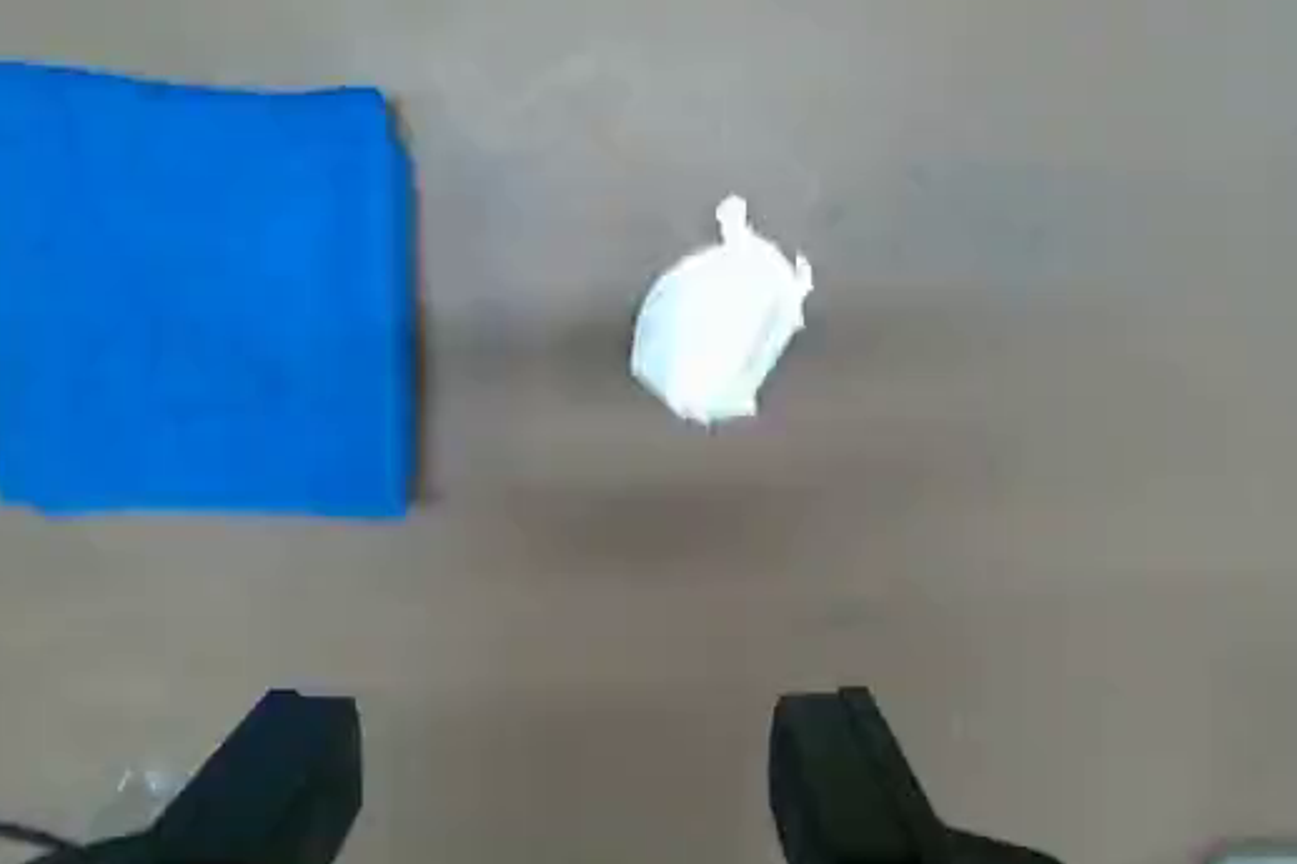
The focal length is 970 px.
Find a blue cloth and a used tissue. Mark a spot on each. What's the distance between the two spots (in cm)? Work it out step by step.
Blue cloth: at (191, 286), depth ≈ 39.9 cm
Used tissue: at (719, 321), depth ≈ 40.5 cm
Difference in the image plane ≈ 21.9 cm
Depth difference = 40.5 - 39.9 = 0.6 cm
Total distance = sqrt(difference in the image plane^2 + depth difference^2) = sqrt(21.9^2 + 0.6^2) = 21.9 cm
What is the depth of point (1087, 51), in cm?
42.2
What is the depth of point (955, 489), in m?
0.46
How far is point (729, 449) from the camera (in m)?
0.45
